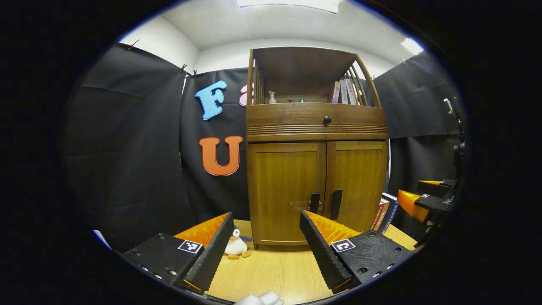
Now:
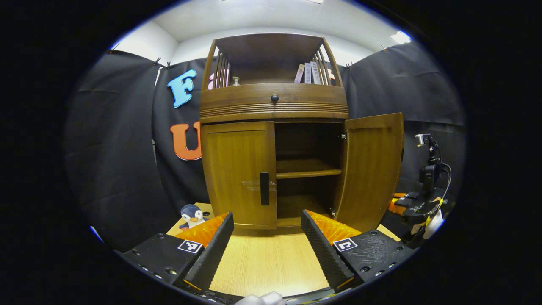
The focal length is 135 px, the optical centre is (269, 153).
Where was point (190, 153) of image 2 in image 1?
[220, 168]
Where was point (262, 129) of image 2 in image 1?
[314, 150]
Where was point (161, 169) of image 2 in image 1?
[186, 182]
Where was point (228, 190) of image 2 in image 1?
[273, 210]
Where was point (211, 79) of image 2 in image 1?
[244, 93]
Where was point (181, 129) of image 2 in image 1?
[211, 143]
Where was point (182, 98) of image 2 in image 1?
[212, 111]
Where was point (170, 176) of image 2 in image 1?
[197, 189]
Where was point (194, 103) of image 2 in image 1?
[226, 117]
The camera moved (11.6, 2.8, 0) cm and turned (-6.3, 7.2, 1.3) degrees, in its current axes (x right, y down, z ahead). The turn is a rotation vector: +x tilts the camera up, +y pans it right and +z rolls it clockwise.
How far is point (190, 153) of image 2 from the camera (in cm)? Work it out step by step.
Match in image 1: (220, 168)
Lens distortion: too large to triangulate
Estimated depth ≈ 82.8 cm
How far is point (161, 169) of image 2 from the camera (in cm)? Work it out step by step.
Match in image 1: (186, 182)
Lens distortion: too large to triangulate
Estimated depth ≈ 76.3 cm
